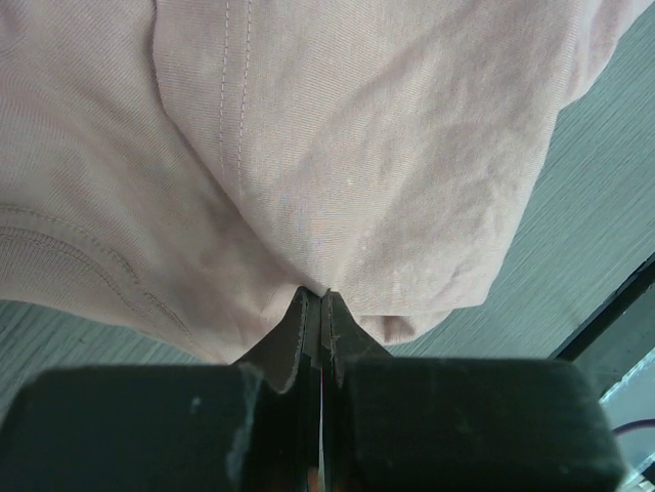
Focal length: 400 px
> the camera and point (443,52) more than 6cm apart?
Yes
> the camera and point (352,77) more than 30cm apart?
No
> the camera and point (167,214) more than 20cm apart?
No
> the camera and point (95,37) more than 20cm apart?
No
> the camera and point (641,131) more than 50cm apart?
No
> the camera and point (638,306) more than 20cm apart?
Yes
